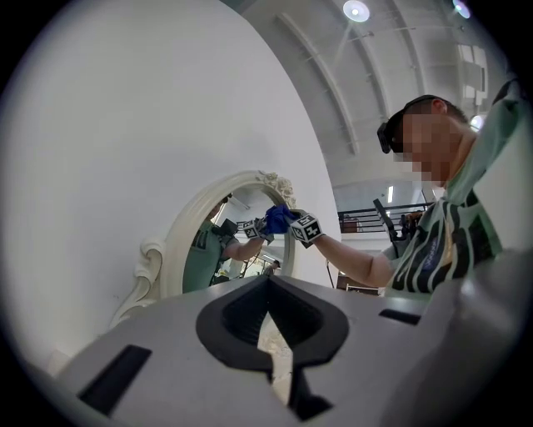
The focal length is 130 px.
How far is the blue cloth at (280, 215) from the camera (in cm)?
56.2
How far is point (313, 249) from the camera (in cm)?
80.2
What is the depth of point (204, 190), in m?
0.305
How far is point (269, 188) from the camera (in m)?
0.490
